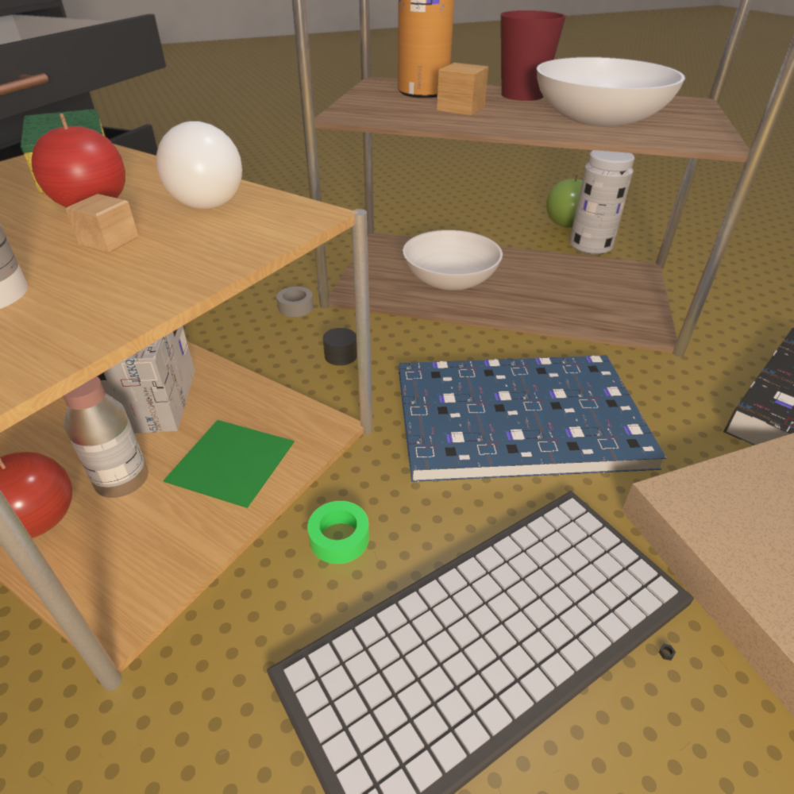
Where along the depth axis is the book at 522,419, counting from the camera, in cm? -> 60.3 cm
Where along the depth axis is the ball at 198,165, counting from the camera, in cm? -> 42.1 cm
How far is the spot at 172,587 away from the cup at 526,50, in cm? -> 68.7 cm
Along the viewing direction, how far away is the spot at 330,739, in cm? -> 37.3 cm
